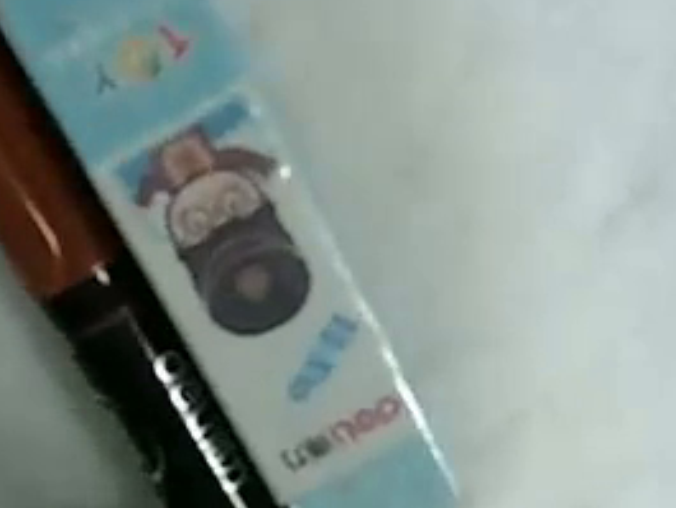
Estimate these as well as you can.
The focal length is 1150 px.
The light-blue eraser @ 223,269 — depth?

110 millimeters.

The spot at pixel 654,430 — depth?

122 millimeters.

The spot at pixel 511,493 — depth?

122 millimeters.

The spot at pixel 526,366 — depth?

119 millimeters.

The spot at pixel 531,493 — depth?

122 millimeters.

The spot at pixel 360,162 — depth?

115 millimeters.

